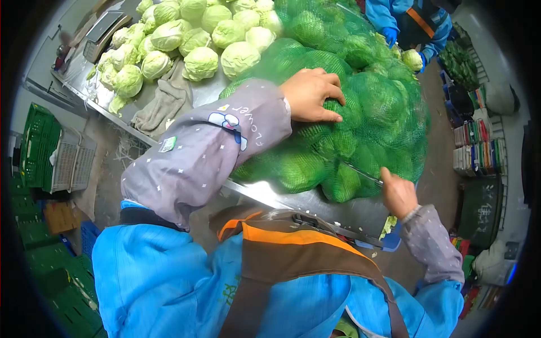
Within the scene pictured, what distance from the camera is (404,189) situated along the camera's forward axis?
28.0 centimetres

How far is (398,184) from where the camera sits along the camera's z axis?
0.948 feet

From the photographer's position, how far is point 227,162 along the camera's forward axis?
196 mm

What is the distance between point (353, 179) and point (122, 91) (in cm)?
79.3

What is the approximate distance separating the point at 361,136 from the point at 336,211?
0.835 feet

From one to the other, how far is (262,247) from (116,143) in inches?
67.84

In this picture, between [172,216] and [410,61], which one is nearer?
[172,216]

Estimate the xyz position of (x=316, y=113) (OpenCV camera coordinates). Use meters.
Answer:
(0.065, -0.078, 0.243)

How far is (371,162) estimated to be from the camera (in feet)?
1.471

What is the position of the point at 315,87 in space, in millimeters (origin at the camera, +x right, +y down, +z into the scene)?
(63, -112, 226)

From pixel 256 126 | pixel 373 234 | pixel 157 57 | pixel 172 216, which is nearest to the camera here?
pixel 172 216

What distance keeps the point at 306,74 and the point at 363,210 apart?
20.15 inches

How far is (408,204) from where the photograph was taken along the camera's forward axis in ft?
0.878

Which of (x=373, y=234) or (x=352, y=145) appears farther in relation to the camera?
(x=373, y=234)

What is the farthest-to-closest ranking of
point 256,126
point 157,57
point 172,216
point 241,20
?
point 241,20
point 157,57
point 256,126
point 172,216

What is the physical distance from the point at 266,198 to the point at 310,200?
137mm

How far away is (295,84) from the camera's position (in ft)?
0.775

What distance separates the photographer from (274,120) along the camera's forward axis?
0.611 feet

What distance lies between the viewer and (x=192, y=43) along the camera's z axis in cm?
42.1

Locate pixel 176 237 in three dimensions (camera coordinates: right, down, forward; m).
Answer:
(-0.089, 0.067, 0.133)

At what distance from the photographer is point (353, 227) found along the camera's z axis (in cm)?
54.3

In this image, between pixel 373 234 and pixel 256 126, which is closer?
pixel 256 126

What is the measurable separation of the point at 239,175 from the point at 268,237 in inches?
8.56
